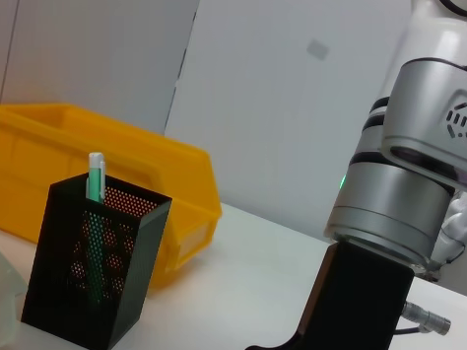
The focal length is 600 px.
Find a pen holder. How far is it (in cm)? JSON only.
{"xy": [96, 250], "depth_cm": 42.5}
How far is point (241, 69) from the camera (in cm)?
93.5
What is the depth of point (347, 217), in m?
0.318
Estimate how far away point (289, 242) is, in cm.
83.8
